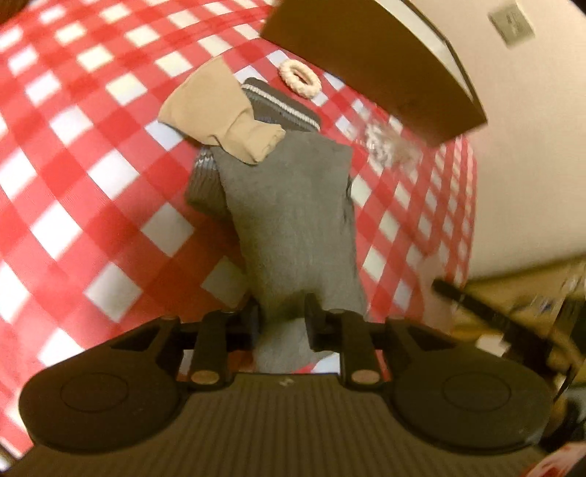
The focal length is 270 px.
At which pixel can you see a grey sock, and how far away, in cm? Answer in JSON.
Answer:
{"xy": [293, 205], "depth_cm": 18.6}

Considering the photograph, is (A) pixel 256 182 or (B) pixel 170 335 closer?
(B) pixel 170 335

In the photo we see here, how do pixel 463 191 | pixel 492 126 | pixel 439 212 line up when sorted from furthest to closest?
pixel 492 126
pixel 463 191
pixel 439 212

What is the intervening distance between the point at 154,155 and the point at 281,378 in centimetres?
16.8

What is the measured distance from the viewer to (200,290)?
0.545 feet

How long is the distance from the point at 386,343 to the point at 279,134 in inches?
5.57

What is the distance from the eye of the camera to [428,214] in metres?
0.34

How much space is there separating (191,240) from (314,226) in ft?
0.27

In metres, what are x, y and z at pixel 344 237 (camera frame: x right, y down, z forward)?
(0.044, 0.004, 0.204)

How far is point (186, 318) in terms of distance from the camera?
0.513 ft

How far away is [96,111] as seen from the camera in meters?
0.15

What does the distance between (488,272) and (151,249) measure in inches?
41.04

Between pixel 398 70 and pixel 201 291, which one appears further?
pixel 398 70

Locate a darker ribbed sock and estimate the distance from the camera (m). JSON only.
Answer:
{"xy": [278, 102], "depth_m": 0.230}

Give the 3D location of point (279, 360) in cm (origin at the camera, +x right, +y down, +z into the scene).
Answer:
(-0.4, 7.9, 15.6)

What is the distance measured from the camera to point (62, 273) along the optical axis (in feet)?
0.39

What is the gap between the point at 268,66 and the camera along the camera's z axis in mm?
251

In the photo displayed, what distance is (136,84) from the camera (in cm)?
17.2

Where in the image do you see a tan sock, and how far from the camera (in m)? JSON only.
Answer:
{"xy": [215, 110], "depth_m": 0.165}

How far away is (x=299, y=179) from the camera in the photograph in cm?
19.5
